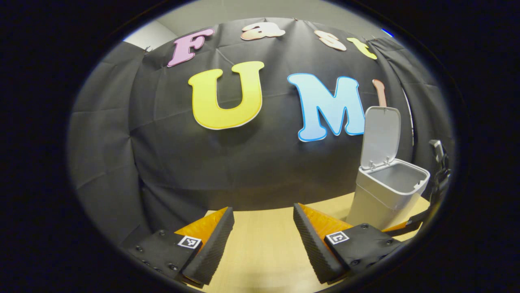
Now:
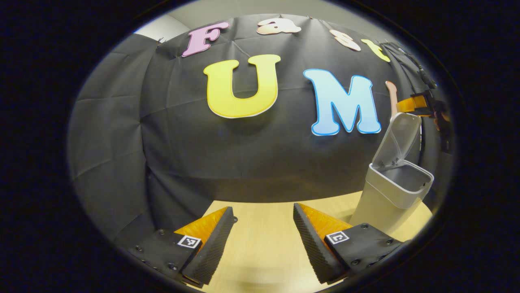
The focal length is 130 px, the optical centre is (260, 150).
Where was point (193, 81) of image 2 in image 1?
[178, 92]
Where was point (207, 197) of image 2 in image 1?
[201, 208]
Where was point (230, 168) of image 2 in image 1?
[220, 178]
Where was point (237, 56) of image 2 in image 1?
[221, 65]
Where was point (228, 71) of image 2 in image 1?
[213, 81]
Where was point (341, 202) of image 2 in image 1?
[335, 205]
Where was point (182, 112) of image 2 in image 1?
[169, 125]
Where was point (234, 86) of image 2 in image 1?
[218, 97]
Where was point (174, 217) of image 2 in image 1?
[172, 229]
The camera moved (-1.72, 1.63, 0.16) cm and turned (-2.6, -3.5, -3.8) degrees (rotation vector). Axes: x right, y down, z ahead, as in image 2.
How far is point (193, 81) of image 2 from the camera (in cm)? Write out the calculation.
Match in image 1: (178, 92)
Lens distortion: too large to triangulate
Depth: about 48.5 cm
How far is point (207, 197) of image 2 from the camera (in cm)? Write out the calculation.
Match in image 1: (201, 208)
Lens distortion: too large to triangulate
Depth: about 60.2 cm
